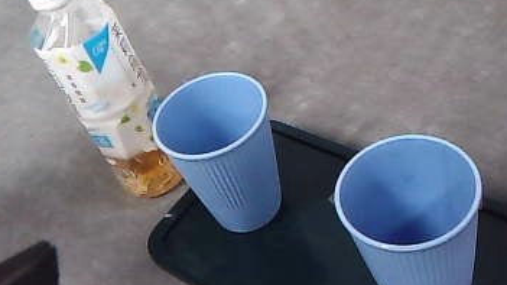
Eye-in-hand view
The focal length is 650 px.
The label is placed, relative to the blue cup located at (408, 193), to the left in this shot.
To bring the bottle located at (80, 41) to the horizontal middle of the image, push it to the right.
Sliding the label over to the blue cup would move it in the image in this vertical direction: down.
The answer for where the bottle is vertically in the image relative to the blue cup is up.
